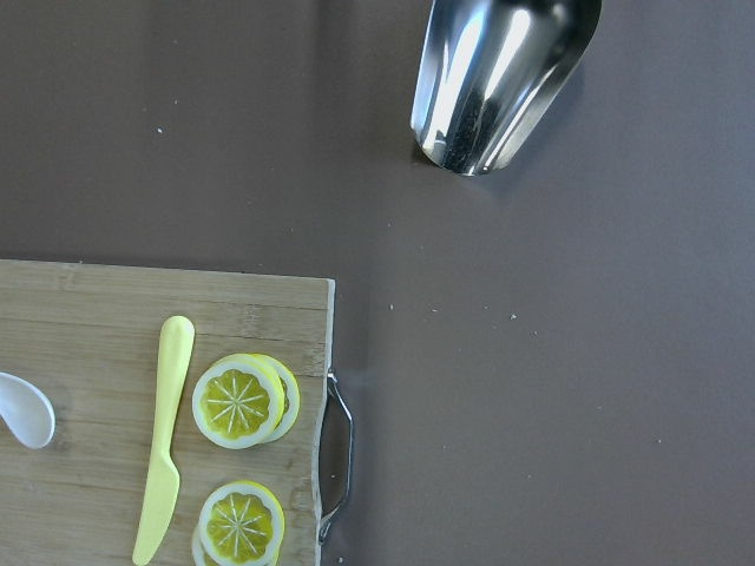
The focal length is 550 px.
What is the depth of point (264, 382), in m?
0.35
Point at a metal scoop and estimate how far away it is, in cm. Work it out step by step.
Pixel: (499, 58)
Endpoints: (421, 67), (557, 91)
Size in pixels = √((557 − 421)² + (91 − 67)²) = 138 px
True size ≈ 8.4 cm
Depth = focal length × true size ÷ size in pixels = 550 × 8.4 ÷ 138 = 33.5 cm
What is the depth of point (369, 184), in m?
0.37
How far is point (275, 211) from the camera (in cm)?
37.8
